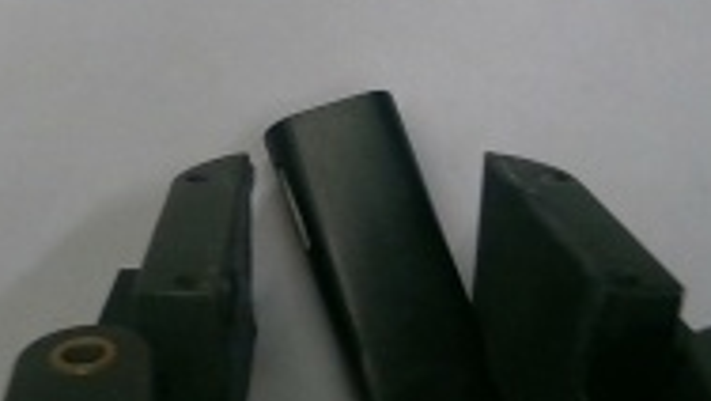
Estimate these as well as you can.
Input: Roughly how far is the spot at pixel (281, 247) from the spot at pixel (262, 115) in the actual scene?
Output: 0.8 inches
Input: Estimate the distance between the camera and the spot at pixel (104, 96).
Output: 4.6 inches
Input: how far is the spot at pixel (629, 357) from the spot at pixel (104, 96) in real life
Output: 3.2 inches
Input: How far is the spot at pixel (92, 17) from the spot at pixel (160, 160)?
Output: 1.0 inches
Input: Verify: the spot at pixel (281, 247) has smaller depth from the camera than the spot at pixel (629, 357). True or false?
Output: false
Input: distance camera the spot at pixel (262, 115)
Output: 4.7 inches
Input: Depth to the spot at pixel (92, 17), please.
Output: 4.8 inches
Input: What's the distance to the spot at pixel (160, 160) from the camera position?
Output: 4.5 inches
